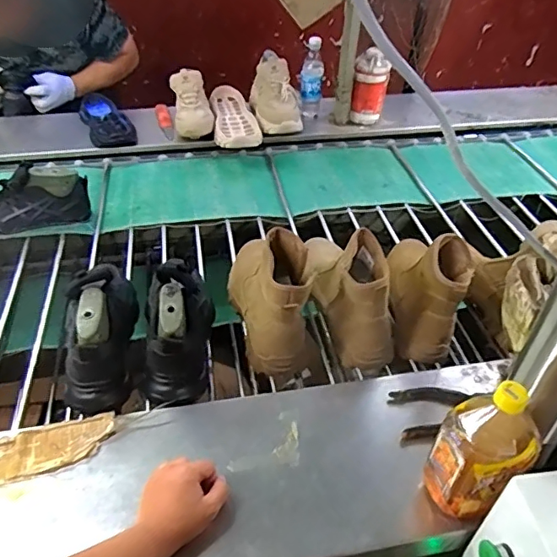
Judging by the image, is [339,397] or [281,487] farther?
[339,397]

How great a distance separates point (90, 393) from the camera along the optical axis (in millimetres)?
762

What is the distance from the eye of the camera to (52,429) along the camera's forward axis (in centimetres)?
72.3

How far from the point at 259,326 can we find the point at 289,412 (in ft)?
0.46

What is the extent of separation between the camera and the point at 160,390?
31.44 inches

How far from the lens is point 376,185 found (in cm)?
133.4

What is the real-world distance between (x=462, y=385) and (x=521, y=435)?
238 millimetres

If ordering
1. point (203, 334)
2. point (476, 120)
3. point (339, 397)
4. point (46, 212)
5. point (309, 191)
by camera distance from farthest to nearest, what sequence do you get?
point (476, 120), point (309, 191), point (46, 212), point (203, 334), point (339, 397)

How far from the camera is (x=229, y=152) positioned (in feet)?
4.84

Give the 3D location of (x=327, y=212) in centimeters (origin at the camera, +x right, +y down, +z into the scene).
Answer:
(11.7, -16.0, 125.0)

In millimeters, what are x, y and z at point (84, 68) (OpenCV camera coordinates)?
(-662, -716, 1766)

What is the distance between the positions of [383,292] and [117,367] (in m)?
0.42

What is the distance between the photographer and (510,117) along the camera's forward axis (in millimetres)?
1682

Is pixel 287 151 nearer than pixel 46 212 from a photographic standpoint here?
No

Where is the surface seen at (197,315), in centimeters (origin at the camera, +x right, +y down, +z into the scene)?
(-13.4, 6.1, 85.4)

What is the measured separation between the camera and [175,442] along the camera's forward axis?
2.325 ft

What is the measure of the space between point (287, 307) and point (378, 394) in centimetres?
19.6

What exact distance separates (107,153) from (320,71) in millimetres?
664

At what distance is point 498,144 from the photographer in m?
1.57

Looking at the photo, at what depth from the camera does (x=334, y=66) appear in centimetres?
155.2

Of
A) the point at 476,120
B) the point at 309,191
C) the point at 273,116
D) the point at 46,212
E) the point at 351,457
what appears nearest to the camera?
the point at 351,457

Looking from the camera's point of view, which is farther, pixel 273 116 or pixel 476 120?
pixel 476 120

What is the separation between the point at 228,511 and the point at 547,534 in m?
0.35
